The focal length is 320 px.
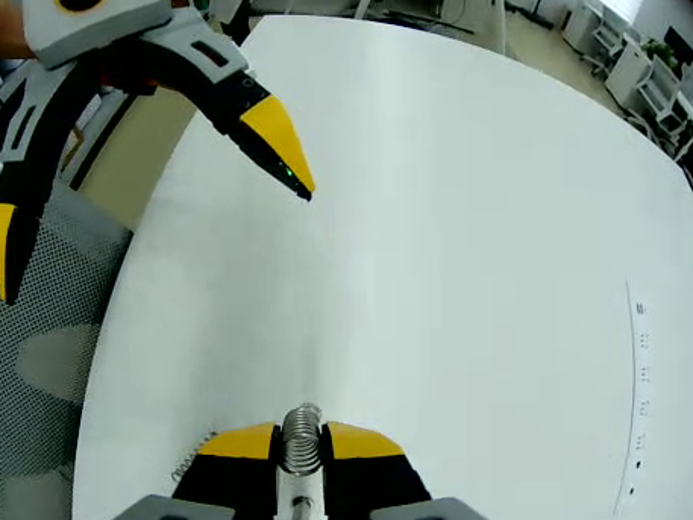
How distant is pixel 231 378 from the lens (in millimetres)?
217

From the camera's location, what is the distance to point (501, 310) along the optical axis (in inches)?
10.34

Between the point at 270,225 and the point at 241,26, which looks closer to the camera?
the point at 270,225

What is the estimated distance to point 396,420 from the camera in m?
0.216

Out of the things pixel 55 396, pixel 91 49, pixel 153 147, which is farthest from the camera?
pixel 153 147

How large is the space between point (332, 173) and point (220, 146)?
0.418ft

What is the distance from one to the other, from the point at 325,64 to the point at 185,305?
0.370 m

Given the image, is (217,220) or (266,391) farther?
(217,220)

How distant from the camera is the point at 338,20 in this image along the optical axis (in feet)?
1.547

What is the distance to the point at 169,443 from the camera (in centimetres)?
18.7

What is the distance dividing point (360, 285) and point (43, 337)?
12.10 inches

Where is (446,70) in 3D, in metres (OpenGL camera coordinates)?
(0.166, 0.296, -0.421)

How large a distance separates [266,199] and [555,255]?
12.13 inches

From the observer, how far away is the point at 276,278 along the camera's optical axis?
0.834 ft

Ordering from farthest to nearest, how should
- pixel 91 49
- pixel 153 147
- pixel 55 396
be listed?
pixel 153 147, pixel 55 396, pixel 91 49

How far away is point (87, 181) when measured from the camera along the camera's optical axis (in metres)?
1.161

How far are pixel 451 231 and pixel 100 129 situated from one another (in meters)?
1.705

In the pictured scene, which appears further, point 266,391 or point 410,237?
point 410,237

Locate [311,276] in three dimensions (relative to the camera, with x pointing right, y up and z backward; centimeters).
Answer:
(-2.8, -1.4, -25.8)

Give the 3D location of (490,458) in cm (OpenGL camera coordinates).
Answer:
(12.6, -15.9, -20.7)

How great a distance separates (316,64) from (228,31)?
1.490 m

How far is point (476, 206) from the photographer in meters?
0.307

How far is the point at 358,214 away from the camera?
0.942 feet
